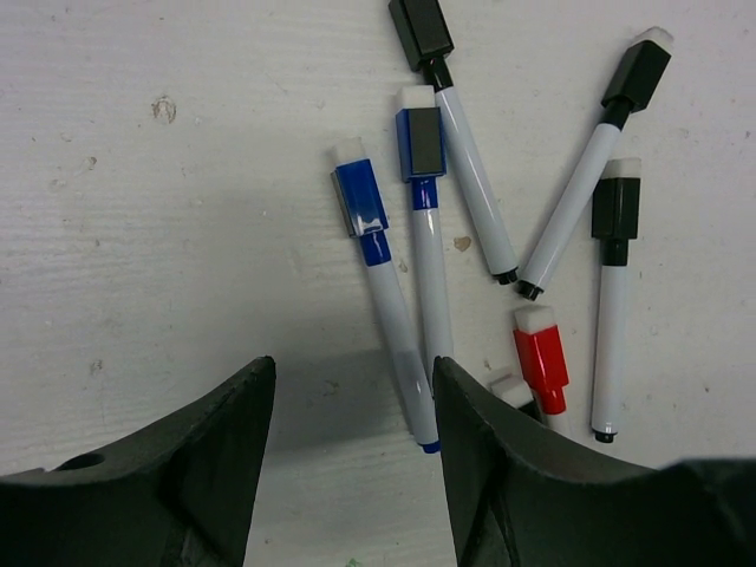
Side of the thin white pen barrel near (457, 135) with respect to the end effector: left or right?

Right.

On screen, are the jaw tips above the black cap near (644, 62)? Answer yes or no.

No.

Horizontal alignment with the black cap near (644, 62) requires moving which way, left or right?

Right.

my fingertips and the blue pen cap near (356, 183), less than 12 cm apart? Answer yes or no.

Yes.

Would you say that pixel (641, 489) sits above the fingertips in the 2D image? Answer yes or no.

No.

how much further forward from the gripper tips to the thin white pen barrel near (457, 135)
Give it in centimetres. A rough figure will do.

6 cm.

